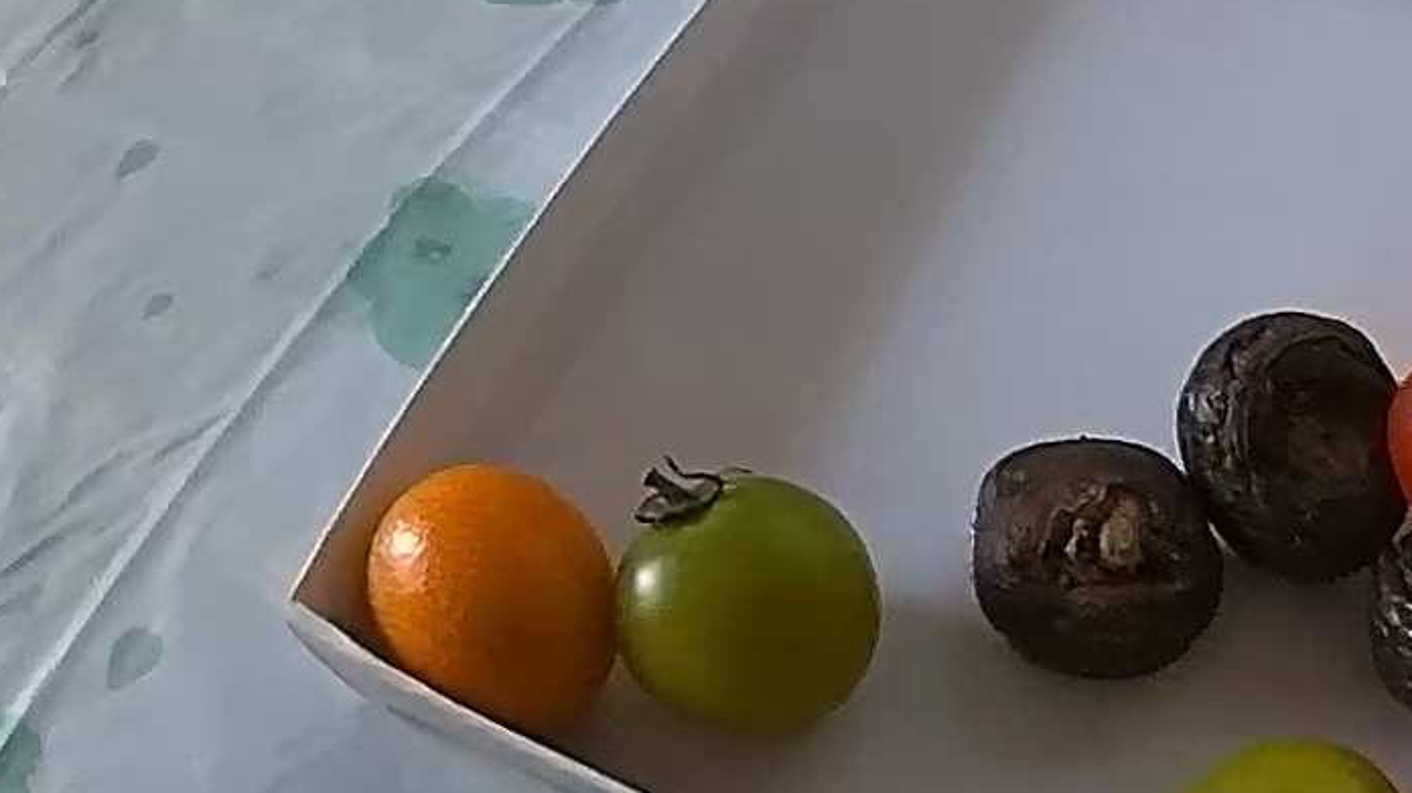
Q: Which way should I push the green tomato located at 745,585 to get it closer to the orange fruit located at 485,566: left or right, from the camera's view?
A: left
Q: A person stands opposite the camera, facing it. Is 'reach right from the orange fruit located at 485,566' the right advice for getting the green tomato located at 745,585?
A: no
Q: If the camera pans right, will the dark brown fruit located at 1094,548 drift toward the middle of the frame?
A: yes
Q: After a quarter turn to the right, which edge would the white tray located at 1084,74 be closer to, the bottom or top?
A: bottom
